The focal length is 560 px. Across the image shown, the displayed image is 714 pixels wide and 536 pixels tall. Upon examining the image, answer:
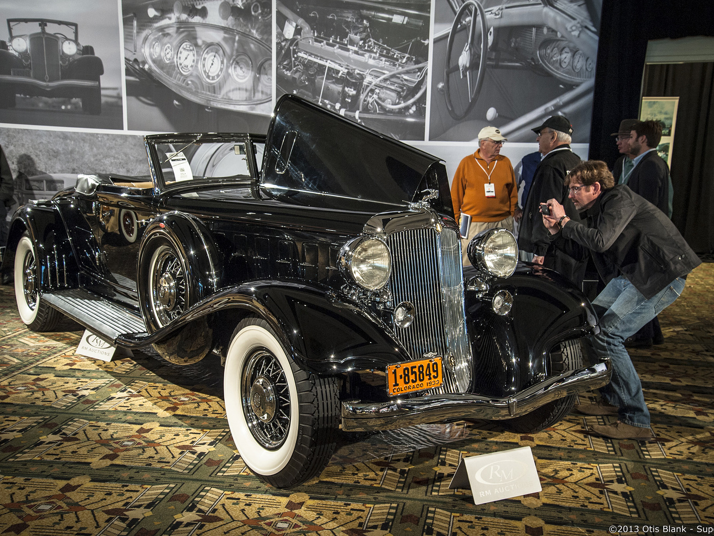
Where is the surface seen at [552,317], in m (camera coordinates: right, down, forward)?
(0.94, 0.24, 2.69)

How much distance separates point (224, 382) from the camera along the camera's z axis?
268cm

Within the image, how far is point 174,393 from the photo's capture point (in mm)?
3446

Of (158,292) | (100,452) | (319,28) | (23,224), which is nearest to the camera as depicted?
(100,452)

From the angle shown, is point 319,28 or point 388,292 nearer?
point 388,292

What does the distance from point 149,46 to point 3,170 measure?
2165 millimetres

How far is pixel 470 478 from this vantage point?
2.28m

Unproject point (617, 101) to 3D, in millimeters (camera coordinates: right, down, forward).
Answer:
(3287, -2100, 7070)

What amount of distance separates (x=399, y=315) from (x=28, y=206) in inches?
145

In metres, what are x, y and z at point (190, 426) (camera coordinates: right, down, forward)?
(-0.89, 0.85, 3.01)

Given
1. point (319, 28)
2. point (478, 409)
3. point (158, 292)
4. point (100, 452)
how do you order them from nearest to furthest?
point (478, 409) < point (100, 452) < point (158, 292) < point (319, 28)

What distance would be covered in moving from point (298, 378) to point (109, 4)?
6270 millimetres

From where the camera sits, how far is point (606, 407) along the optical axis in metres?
3.30

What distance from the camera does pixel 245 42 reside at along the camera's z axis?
673 cm

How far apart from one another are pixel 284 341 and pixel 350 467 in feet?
2.66

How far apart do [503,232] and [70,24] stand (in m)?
6.25

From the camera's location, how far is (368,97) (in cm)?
686

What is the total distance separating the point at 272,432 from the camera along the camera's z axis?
2.49m

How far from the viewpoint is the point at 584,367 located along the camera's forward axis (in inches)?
101

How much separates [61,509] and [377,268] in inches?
62.2

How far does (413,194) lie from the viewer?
3134 mm

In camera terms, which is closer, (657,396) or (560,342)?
(560,342)

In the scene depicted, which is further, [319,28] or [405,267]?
[319,28]
